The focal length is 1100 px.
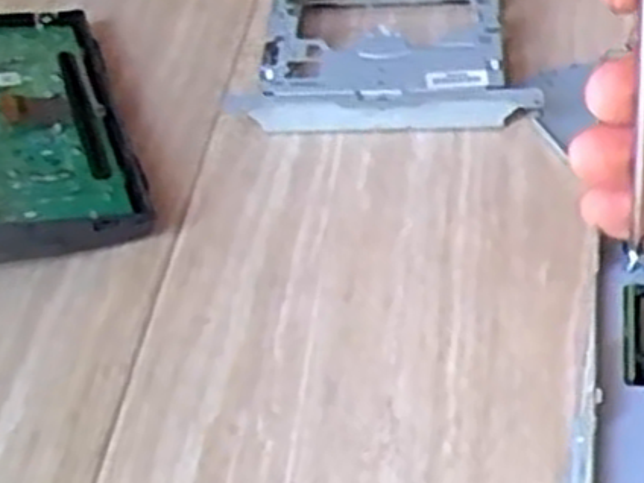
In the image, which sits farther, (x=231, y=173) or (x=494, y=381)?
(x=231, y=173)

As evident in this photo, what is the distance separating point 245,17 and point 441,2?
0.412ft

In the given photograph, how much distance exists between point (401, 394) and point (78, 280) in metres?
0.175

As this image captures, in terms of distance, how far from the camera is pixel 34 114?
60.0 centimetres

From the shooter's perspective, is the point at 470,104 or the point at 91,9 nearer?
the point at 470,104

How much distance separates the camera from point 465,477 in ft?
1.496

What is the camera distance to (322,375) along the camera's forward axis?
1.623 ft

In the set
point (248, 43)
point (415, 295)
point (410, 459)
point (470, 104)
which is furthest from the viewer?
point (248, 43)

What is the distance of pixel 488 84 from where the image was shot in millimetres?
598

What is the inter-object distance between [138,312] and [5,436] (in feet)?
0.277

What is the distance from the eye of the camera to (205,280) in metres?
0.543

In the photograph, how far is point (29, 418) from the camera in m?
0.489

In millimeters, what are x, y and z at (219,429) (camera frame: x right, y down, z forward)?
(-45, 82, 481)

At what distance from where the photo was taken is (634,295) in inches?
12.06

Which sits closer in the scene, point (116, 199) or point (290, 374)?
point (290, 374)

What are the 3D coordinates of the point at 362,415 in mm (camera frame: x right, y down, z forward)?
(18, 76, 479)

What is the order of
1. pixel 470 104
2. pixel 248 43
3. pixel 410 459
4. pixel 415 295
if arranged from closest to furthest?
1. pixel 410 459
2. pixel 415 295
3. pixel 470 104
4. pixel 248 43

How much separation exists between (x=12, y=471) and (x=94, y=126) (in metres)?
0.210

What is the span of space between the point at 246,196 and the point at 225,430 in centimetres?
14.8

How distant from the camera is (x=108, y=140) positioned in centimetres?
60.2

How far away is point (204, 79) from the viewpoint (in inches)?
25.89

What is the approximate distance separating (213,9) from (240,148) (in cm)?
14.3

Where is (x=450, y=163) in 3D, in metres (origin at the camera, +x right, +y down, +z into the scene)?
(0.070, -0.043, 0.597)
